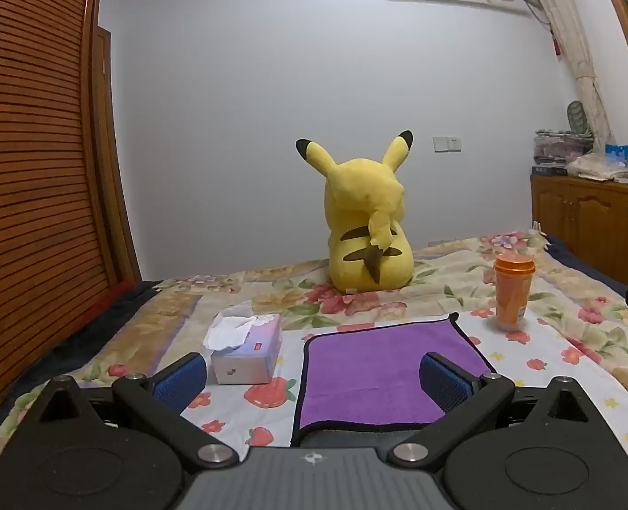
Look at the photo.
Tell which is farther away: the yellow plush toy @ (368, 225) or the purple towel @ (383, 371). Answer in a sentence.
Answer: The yellow plush toy is more distant.
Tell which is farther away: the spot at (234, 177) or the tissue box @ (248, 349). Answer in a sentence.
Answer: The spot at (234, 177) is more distant.
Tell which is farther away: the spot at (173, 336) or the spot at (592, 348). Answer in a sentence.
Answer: The spot at (173, 336) is more distant.
